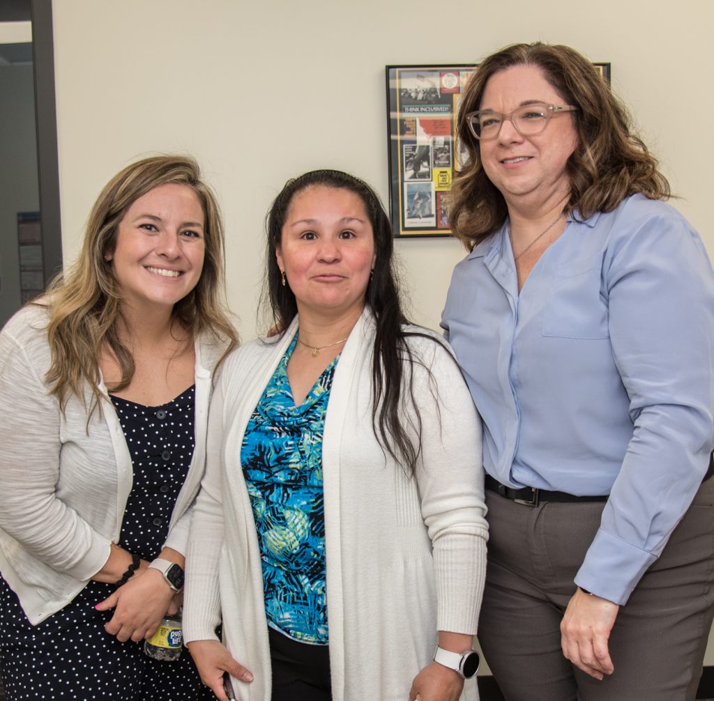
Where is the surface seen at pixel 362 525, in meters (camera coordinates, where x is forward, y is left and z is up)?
(1.46, -0.01, -0.35)

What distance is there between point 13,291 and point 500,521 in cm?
285

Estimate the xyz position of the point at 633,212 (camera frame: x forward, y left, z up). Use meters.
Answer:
(1.39, -0.52, 0.26)

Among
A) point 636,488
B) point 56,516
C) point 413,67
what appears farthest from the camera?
point 413,67

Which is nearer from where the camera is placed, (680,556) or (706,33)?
(680,556)

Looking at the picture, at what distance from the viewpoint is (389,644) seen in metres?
1.49

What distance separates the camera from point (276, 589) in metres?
1.54

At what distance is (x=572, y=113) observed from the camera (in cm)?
150

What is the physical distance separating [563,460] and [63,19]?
238 cm

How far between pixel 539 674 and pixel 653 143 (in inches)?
79.4

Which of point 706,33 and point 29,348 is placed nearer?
point 29,348

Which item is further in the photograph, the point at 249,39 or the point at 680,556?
the point at 249,39

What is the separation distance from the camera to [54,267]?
2723 millimetres

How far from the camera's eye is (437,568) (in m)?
1.47

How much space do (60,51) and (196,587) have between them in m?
2.04

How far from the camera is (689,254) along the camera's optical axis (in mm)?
1321

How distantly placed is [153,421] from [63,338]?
0.27 m

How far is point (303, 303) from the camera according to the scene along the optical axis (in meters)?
1.68

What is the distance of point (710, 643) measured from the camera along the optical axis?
9.45 feet

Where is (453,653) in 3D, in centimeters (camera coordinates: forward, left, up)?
(144, -19, -60)

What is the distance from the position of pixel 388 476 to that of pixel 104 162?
1.84 metres

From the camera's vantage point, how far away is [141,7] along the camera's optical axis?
8.75 feet

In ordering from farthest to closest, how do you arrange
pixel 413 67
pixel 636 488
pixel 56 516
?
1. pixel 413 67
2. pixel 56 516
3. pixel 636 488
